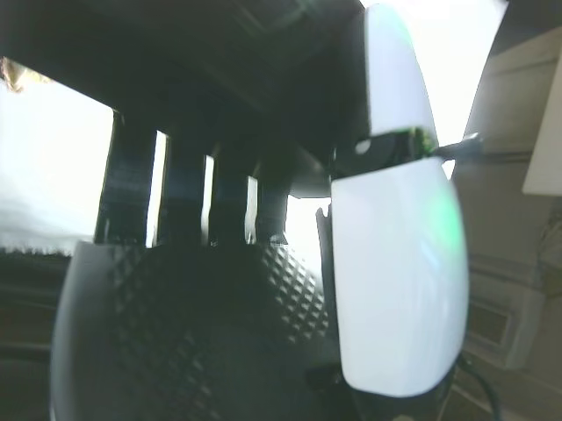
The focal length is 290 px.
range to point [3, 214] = 31.8 centimetres.
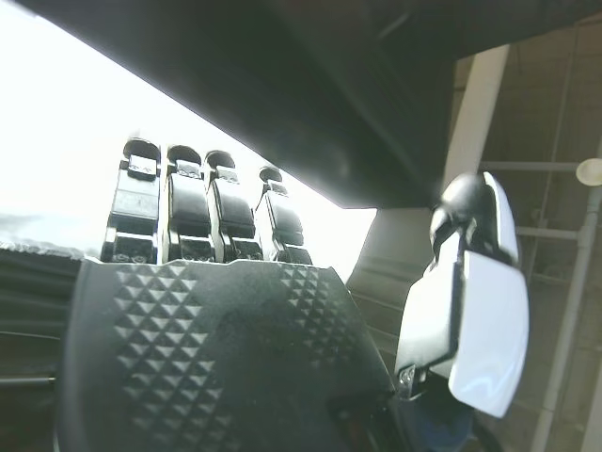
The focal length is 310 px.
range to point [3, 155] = 25.2 centimetres.
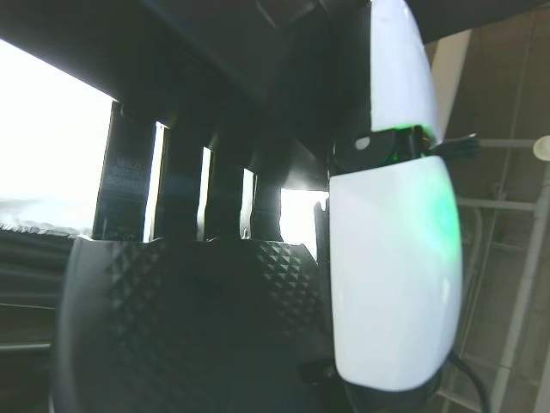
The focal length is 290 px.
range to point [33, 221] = 29.2 centimetres.
